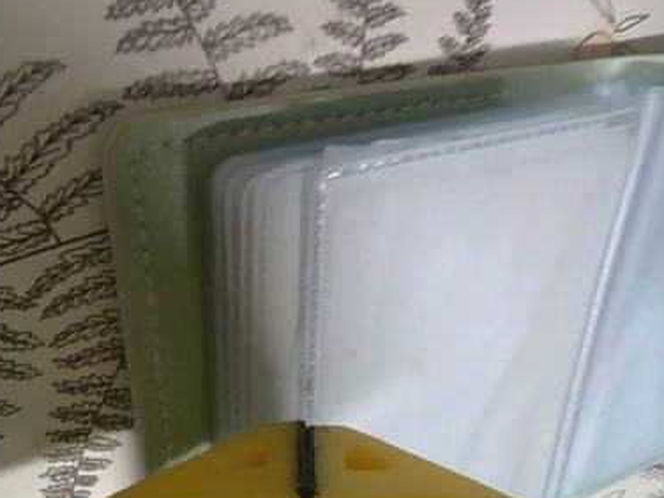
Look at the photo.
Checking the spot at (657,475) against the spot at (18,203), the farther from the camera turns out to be the spot at (657,475).
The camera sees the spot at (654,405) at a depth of 0.159 metres.
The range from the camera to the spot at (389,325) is 0.103 metres.
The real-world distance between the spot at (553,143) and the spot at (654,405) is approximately 0.084 metres.
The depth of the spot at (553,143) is 0.105 metres.
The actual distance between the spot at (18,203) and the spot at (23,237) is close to 0.004 metres.
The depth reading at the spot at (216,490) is 0.074 metres.
